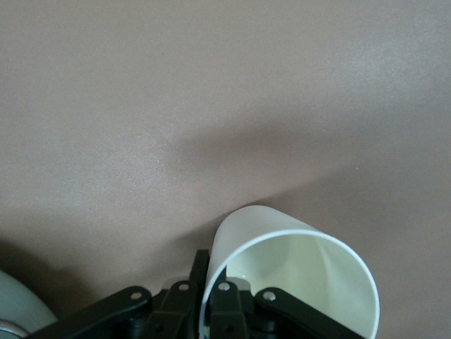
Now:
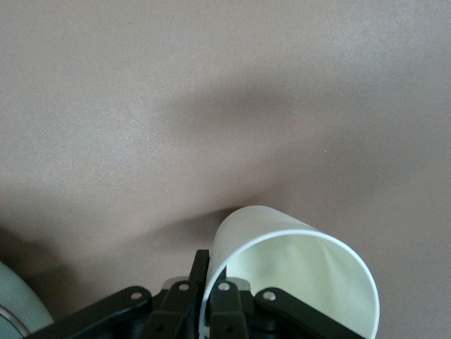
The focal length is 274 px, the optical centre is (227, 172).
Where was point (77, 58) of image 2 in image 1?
[114, 87]
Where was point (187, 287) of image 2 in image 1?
on the gripper
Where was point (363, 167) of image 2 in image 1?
[397, 183]
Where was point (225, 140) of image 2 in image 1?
[255, 161]
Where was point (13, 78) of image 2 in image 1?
[54, 108]
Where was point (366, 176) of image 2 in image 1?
[401, 193]
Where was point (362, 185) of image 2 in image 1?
[398, 202]
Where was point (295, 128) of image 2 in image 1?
[325, 147]
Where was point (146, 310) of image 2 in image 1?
on the gripper
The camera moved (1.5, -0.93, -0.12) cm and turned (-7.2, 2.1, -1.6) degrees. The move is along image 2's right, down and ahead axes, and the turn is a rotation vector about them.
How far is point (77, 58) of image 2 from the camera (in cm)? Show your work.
Match in image 1: (114, 87)
Lens distortion: small
Corrected for the turn = (114, 87) rotated by (7.2, -2.1, 1.6) degrees = (99, 42)
Parallax in x = 99 - 77 = 22 px
Pixels from centre = 99 - 227 = -128 px
Depth = (focal length * move right - pixels from centre * move ahead) / parallax = (274 * 1.5 - (-128) * (-0.12)) / 22 = (411 - 15.36) / 22 = 395.64 / 22 = 18.0 cm
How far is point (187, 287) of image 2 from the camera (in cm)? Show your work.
Match in image 1: it moves with the camera, so can't triangulate
Estimated depth: about 11.8 cm
